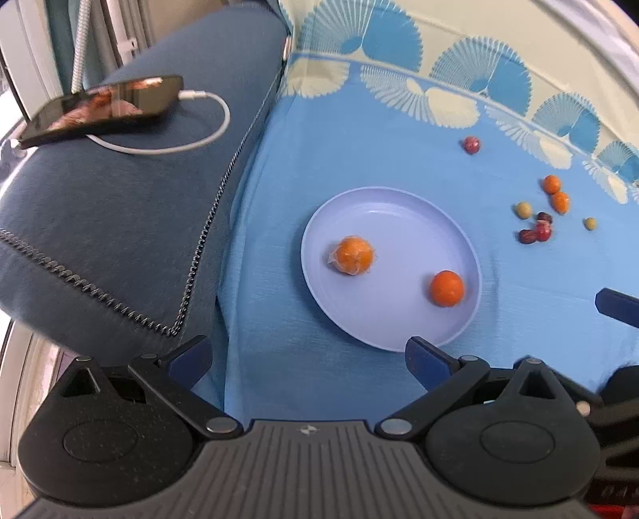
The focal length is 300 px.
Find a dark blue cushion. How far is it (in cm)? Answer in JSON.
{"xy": [119, 208], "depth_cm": 16.7}
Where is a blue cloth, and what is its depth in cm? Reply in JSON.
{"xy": [359, 132], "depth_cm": 43.6}
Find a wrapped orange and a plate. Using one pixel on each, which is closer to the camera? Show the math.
Wrapped orange: at (352, 255), depth ≈ 27.5 cm
Plate: at (383, 199), depth ≈ 34.0 cm
Compare the depths: 27.5 < 34.0
Closer: wrapped orange
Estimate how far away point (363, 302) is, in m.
0.28
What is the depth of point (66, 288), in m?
0.13
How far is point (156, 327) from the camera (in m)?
0.18
